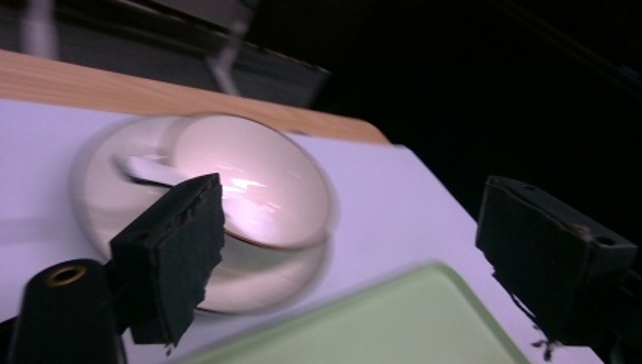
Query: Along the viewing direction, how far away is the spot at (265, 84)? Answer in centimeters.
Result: 199 centimeters or so.
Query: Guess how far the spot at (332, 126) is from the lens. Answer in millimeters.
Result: 562 millimeters from the camera.
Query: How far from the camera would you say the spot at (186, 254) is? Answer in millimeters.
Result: It's 74 millimeters away.
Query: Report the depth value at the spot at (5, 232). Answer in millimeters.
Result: Depth: 174 millimeters.
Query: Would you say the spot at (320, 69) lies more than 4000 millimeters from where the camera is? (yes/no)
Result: no
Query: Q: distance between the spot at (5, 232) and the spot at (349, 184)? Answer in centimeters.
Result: About 32 centimeters apart.
